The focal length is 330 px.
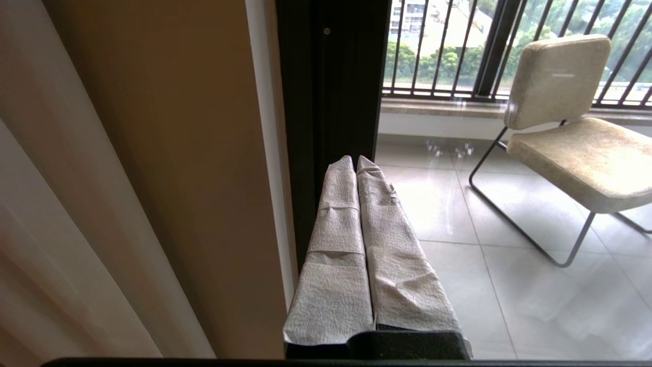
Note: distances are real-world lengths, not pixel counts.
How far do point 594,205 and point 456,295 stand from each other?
615 millimetres

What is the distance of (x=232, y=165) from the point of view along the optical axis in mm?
346

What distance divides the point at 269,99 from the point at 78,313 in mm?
308

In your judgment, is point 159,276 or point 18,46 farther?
point 159,276

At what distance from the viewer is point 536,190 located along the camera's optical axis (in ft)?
5.903

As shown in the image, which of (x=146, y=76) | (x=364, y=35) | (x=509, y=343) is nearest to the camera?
(x=146, y=76)

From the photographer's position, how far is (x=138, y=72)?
11.42 inches

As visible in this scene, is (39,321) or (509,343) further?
(509,343)

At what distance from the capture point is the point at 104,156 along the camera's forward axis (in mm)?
302

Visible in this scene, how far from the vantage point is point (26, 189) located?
10.73 inches

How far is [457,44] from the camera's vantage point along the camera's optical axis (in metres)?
1.865

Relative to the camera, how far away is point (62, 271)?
1.057 feet

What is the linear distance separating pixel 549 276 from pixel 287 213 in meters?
1.447

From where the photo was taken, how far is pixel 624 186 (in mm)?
1247

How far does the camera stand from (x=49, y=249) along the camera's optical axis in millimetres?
304

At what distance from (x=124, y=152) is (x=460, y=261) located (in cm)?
143.6

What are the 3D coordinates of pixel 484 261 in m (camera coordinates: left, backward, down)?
(-0.713, -1.482, 0.307)

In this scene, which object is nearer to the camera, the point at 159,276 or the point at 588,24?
the point at 159,276

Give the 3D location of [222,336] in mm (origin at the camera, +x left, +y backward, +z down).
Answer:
(181, -591, 255)

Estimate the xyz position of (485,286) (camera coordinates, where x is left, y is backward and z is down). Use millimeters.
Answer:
(-671, -1386, 391)

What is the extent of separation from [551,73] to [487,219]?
0.724 m

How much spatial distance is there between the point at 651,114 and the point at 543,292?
4.677ft

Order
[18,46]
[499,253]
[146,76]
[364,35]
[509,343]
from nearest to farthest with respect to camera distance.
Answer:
[18,46], [146,76], [364,35], [509,343], [499,253]
